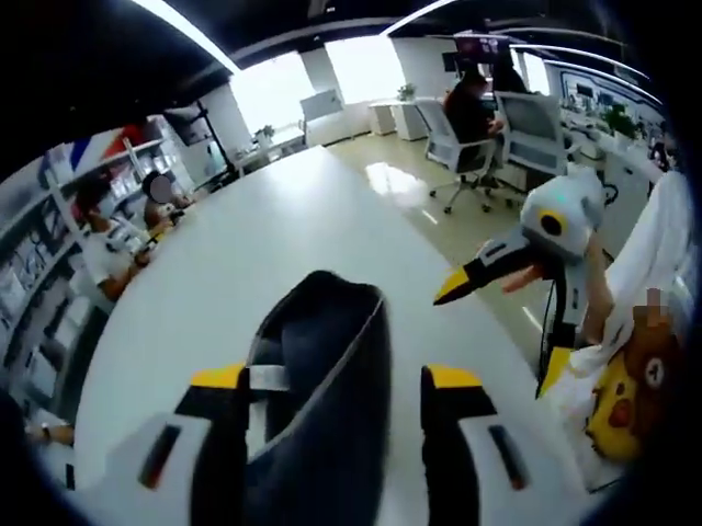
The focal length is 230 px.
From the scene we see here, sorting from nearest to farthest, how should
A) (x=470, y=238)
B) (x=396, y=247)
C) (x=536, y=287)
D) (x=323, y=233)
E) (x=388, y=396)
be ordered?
(x=388, y=396) < (x=396, y=247) < (x=323, y=233) < (x=536, y=287) < (x=470, y=238)

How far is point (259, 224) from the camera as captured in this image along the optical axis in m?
0.47

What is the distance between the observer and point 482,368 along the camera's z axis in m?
0.19

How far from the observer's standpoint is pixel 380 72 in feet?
10.13

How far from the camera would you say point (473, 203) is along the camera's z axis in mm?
1500

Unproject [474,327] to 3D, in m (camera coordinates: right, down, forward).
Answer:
(0.143, 0.071, 0.221)

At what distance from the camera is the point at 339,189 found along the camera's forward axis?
46.1 cm

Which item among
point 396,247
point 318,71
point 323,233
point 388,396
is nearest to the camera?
point 388,396

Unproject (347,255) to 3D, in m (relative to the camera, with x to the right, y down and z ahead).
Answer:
(0.001, -0.011, 0.339)

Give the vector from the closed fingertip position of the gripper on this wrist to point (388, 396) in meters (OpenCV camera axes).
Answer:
(0.045, 0.083, 0.077)

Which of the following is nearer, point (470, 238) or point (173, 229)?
point (173, 229)

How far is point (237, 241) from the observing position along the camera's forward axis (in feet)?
1.47

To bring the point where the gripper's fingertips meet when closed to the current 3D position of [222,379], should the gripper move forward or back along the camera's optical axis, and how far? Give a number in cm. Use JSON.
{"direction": "back", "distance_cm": 4.2}

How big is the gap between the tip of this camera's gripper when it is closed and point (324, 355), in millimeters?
115

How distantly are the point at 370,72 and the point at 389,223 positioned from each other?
4.33m

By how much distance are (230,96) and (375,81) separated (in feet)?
8.43

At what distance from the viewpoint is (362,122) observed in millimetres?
3548

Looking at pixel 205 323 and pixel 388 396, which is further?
pixel 205 323

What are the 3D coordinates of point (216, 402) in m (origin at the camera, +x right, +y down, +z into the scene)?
(-0.050, 0.054, 0.067)

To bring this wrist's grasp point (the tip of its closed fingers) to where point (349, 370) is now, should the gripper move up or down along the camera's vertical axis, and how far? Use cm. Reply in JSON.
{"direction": "down", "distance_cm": 5.0}

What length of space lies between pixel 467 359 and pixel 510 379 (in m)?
0.06

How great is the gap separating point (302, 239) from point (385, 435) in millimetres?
320

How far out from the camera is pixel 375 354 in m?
0.22

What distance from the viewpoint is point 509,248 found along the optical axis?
160 mm

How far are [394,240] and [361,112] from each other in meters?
4.09

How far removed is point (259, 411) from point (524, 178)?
2.19 meters

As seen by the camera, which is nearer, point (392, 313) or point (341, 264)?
point (392, 313)
